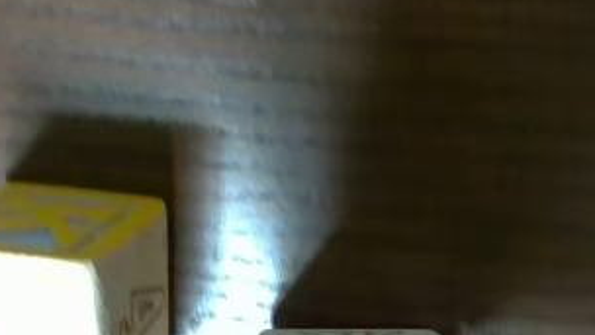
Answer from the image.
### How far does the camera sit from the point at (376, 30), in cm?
Somewhere near 9.9 centimetres.

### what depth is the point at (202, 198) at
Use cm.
11.0 centimetres, roughly.

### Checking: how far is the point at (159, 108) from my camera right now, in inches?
Roughly 4.2 inches from the viewpoint.

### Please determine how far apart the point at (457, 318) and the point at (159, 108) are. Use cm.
6.2 centimetres or so.

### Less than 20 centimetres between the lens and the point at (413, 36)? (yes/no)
yes

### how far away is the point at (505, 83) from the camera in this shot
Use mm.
Roughly 98 millimetres from the viewpoint.

